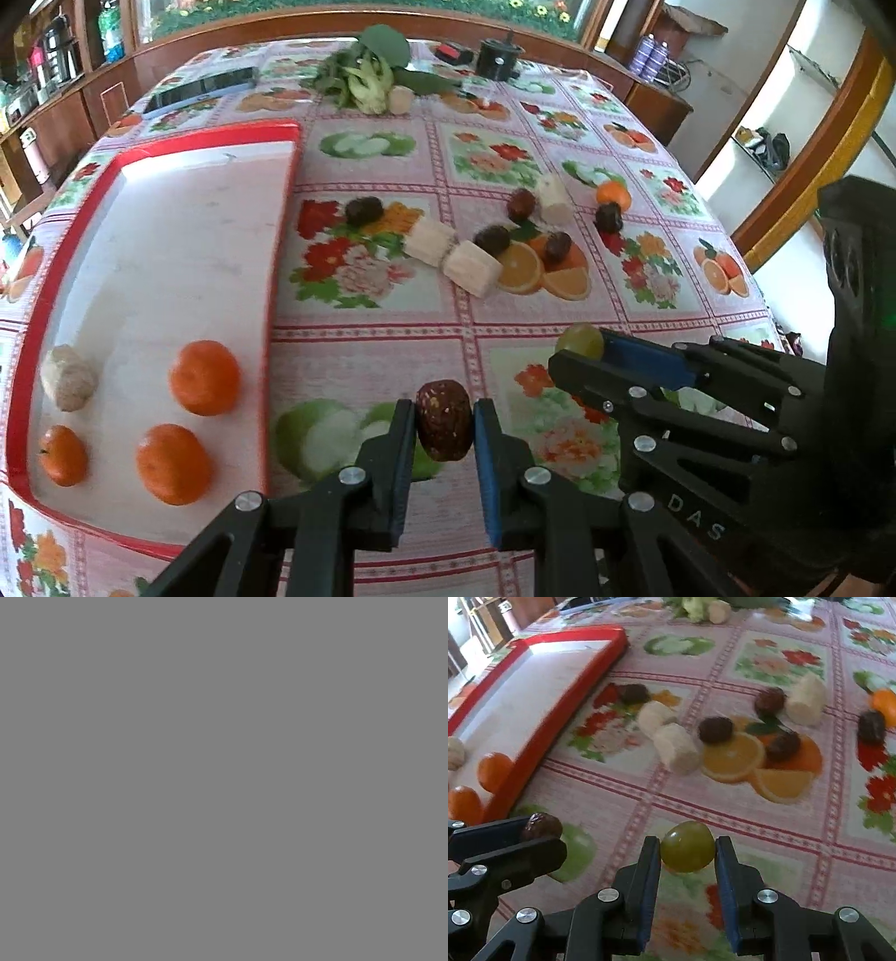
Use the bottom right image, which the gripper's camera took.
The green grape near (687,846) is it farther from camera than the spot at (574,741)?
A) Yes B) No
B)
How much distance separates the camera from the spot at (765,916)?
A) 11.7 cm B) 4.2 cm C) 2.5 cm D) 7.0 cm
D)
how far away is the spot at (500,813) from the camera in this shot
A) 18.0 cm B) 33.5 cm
A)
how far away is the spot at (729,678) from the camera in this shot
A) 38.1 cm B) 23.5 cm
B)
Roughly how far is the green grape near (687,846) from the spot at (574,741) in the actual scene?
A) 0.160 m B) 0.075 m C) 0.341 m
A)
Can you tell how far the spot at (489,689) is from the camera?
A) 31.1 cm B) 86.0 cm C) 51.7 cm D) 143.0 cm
A)
